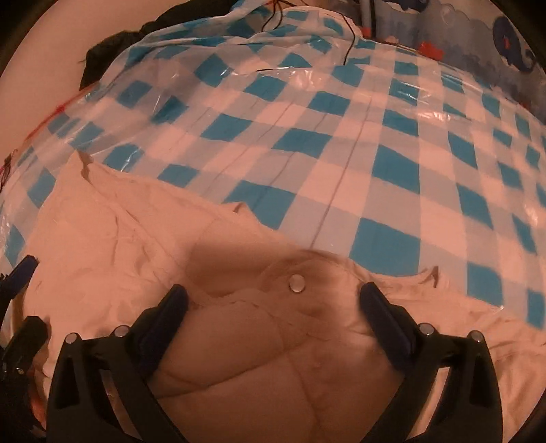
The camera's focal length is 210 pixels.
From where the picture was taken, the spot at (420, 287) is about 11.7 cm away.
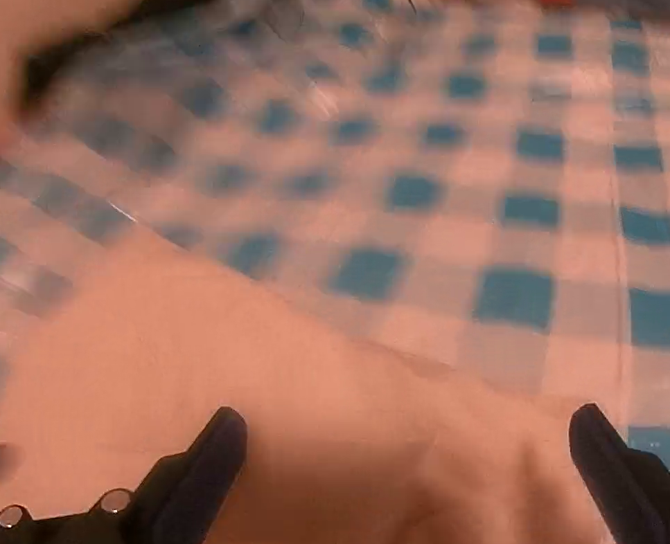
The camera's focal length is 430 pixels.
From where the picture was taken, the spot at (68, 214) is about 44.7 cm away.
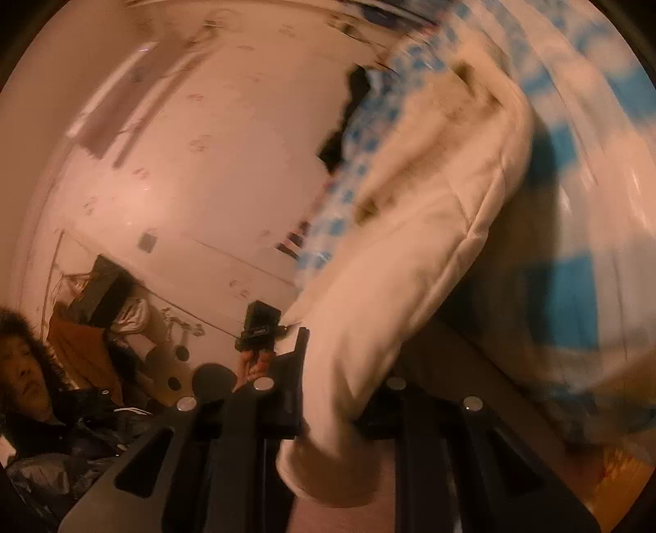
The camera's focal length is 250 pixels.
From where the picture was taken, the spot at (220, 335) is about 95.4 cm away.
